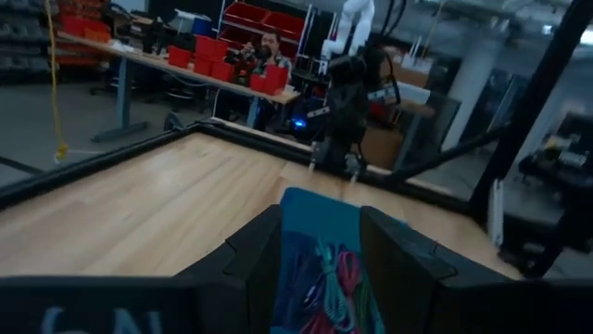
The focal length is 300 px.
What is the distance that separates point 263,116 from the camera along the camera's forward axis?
9.311 ft

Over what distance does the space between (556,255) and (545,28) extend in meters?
5.123

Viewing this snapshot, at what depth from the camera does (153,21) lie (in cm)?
277.1

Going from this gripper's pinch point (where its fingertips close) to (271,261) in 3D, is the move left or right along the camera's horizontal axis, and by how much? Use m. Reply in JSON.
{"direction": "left", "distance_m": 0.017}

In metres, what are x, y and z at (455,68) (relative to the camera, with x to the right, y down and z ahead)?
(2.434, -1.576, 4.621)

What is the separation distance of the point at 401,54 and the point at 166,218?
2.616 meters

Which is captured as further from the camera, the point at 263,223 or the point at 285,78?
the point at 285,78

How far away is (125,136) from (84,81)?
2117 millimetres

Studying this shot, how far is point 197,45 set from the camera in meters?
2.330

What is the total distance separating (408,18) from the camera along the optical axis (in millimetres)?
4607

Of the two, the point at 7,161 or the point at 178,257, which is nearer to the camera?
the point at 178,257

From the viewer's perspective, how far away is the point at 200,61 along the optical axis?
2351 millimetres

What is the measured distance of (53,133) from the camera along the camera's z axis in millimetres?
2621

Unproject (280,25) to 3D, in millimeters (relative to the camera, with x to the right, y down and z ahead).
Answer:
(-264, -2076, 4302)

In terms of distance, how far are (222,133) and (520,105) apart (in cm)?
70.0

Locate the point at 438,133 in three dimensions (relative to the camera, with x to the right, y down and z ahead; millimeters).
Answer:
(1413, -370, 3013)

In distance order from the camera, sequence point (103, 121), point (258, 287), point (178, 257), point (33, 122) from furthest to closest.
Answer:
point (103, 121)
point (33, 122)
point (178, 257)
point (258, 287)

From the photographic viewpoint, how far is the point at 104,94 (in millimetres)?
4036

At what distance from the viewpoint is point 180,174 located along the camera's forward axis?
21.21 inches

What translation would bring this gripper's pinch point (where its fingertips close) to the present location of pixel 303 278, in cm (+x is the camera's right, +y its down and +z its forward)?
(-0.4, 10.8, 23.9)

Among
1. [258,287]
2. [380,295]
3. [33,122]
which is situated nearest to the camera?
[258,287]

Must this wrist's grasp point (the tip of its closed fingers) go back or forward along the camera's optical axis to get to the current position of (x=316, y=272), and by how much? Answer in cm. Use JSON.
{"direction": "forward", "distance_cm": 24.9}

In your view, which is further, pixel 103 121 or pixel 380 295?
pixel 103 121

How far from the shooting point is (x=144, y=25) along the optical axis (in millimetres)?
2744

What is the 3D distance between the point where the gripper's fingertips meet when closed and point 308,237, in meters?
0.351

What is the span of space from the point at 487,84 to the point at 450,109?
6.971 ft

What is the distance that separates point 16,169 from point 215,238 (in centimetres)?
238.8
